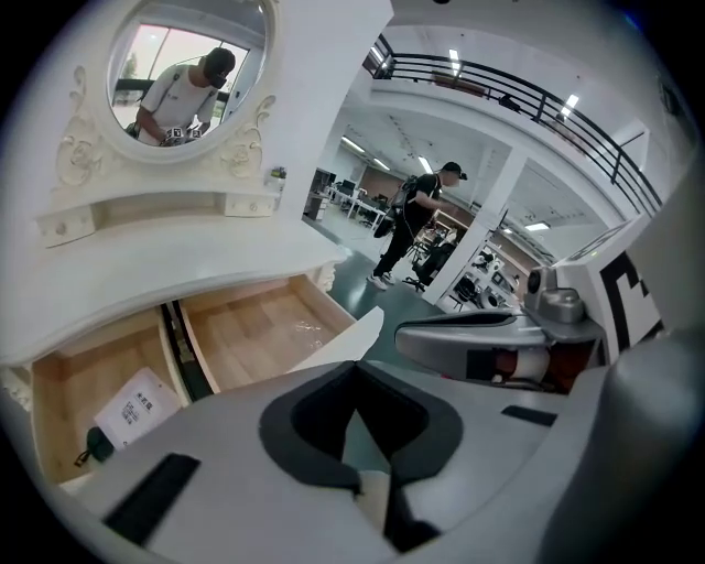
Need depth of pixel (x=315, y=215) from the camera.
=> 393.1 cm from the camera.
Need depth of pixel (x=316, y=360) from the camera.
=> 24.7 cm from the camera.
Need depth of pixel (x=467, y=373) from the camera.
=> 8.0 cm from the camera.
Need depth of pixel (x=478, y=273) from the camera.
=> 212.3 cm from the camera.
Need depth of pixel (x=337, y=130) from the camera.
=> 327.4 cm from the camera.
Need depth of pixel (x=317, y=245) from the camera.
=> 51.5 cm from the camera.
